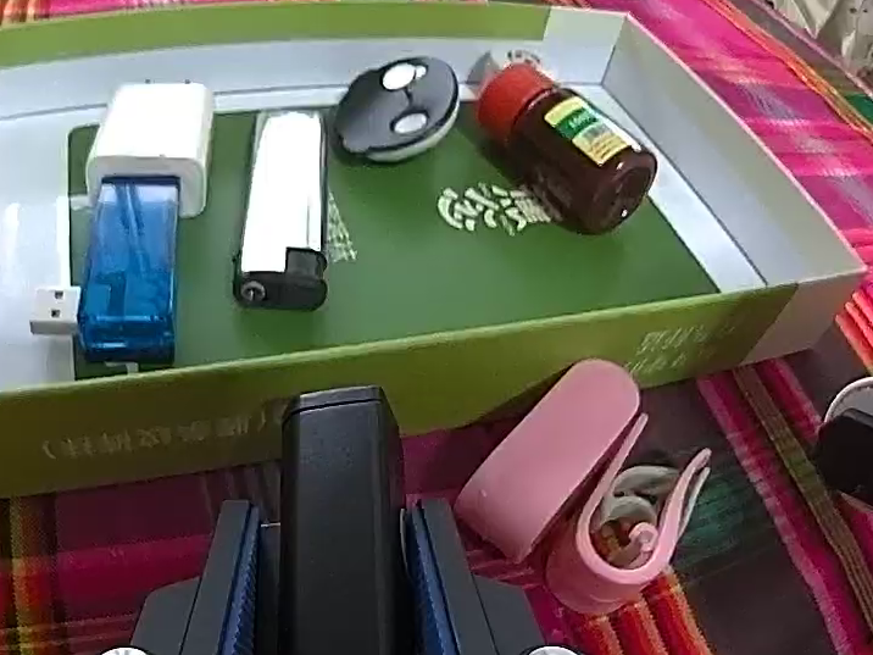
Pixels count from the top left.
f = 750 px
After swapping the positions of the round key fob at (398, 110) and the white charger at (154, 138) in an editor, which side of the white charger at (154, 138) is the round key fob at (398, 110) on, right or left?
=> left
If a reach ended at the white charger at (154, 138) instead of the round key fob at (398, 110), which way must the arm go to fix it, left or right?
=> right
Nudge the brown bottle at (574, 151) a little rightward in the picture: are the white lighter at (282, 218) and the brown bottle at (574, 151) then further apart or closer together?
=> further apart
